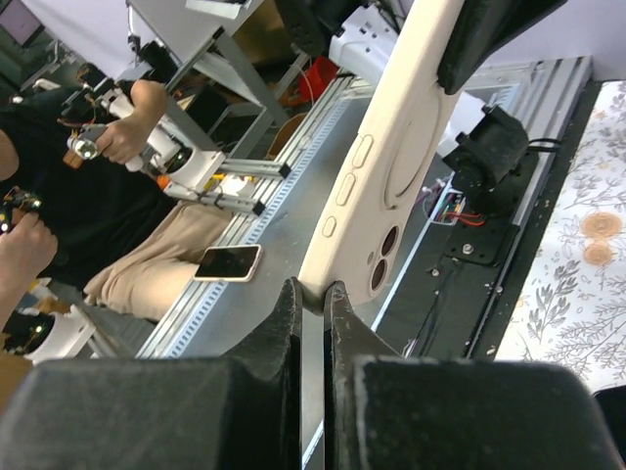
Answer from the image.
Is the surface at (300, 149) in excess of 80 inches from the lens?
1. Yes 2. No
2
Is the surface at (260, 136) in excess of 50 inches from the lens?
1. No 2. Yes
2
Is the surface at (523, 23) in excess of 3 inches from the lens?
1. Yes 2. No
1
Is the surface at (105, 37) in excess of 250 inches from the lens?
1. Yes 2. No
2
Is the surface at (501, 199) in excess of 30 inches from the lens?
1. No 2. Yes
1
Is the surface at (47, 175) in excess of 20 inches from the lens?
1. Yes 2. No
1
